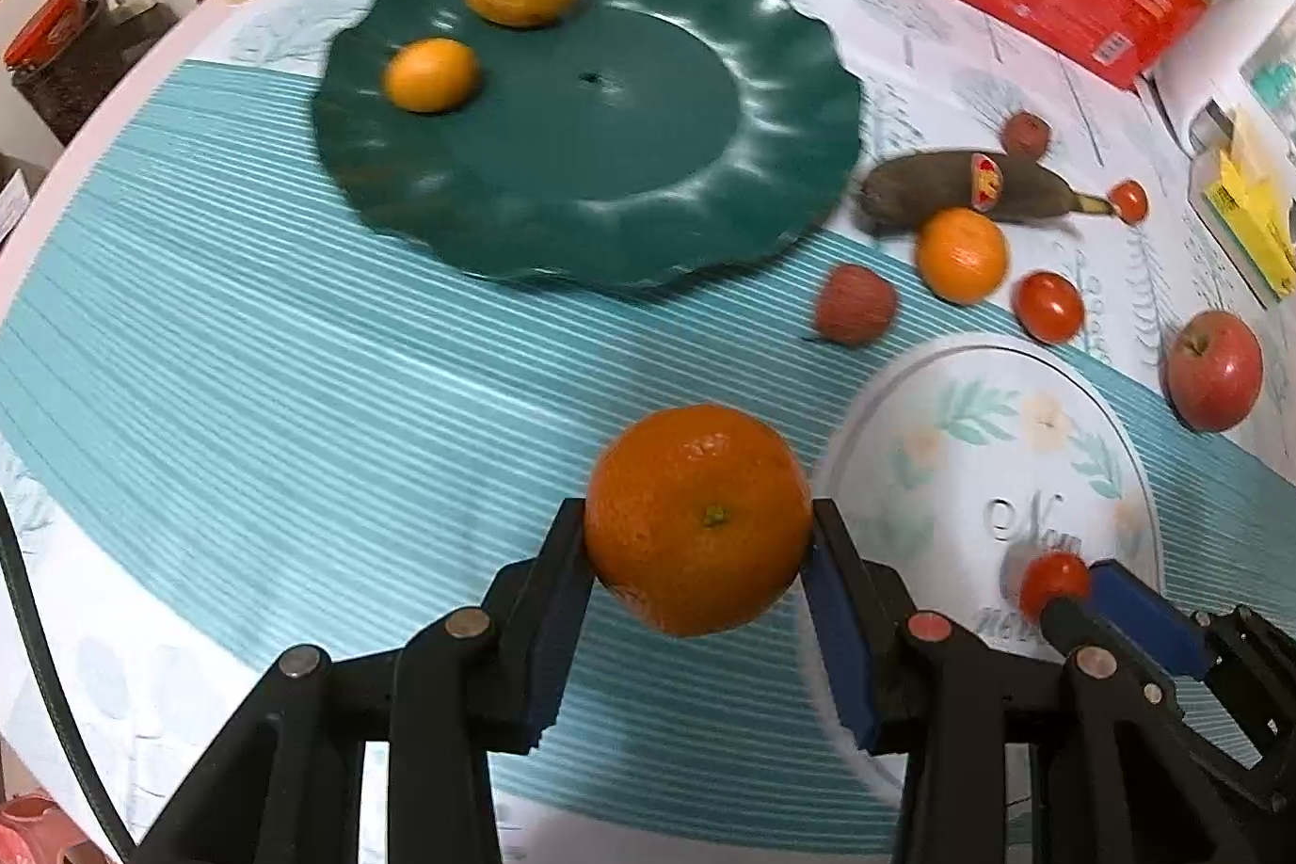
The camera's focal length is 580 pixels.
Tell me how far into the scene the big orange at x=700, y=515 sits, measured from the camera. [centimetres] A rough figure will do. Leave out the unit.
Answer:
10
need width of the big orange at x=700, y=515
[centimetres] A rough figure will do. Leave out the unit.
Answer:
4
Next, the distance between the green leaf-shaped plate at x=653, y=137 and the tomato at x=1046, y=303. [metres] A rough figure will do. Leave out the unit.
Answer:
0.18
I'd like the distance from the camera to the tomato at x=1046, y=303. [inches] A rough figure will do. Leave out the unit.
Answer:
9
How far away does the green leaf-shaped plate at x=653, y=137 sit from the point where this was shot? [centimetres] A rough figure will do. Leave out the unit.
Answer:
23
